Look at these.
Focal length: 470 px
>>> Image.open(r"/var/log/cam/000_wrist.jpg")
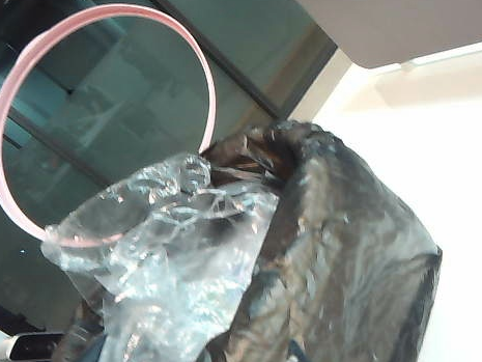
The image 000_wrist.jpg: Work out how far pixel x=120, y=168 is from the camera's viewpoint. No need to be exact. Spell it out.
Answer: Two hundred ninety centimetres
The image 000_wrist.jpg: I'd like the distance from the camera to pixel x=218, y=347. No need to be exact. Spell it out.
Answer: Nineteen centimetres
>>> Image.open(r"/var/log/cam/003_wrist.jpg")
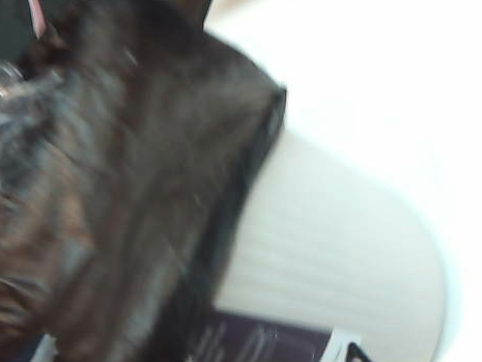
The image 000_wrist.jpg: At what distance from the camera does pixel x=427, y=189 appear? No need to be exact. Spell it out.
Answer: Fifty-six centimetres
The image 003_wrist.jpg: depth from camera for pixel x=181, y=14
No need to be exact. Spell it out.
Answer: Twenty-two centimetres
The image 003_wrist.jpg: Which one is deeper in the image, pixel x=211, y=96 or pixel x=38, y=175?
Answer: Pixel x=211, y=96
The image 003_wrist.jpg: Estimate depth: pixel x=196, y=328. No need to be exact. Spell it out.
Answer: Sixteen centimetres
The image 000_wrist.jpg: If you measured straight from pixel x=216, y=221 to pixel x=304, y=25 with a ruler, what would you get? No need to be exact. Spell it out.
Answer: Three hundred sixteen centimetres
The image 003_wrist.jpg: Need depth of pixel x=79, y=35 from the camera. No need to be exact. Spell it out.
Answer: Eighteen centimetres
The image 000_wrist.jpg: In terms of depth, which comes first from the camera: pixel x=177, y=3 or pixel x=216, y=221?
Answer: Pixel x=216, y=221
